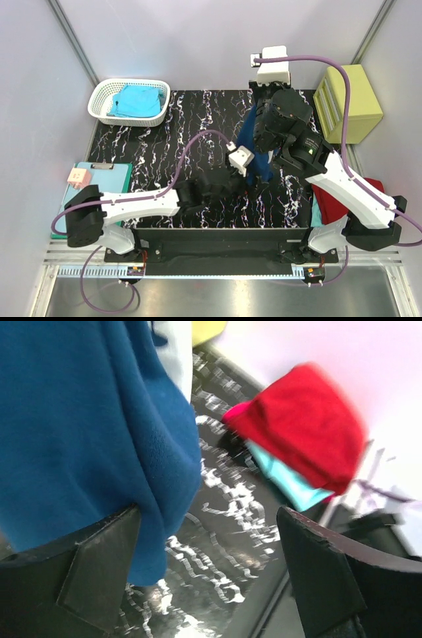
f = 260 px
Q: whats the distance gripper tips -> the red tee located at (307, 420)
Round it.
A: Roughly 0.35 m.
